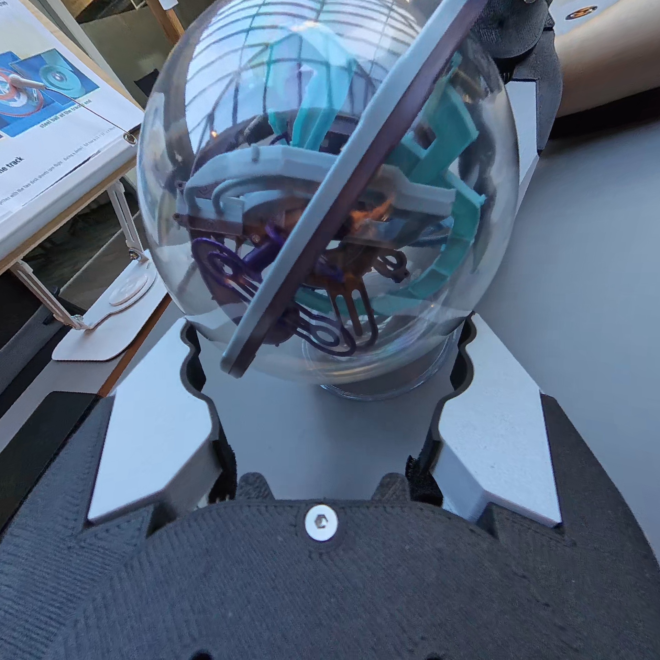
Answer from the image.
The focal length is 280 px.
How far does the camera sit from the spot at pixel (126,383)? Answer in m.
0.086 meters
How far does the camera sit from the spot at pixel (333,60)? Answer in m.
0.071 meters
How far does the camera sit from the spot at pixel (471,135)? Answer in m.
0.079 meters
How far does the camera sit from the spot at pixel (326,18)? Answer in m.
0.074 meters
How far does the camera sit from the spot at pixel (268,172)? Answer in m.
0.072 meters
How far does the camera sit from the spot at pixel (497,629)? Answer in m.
0.039 meters
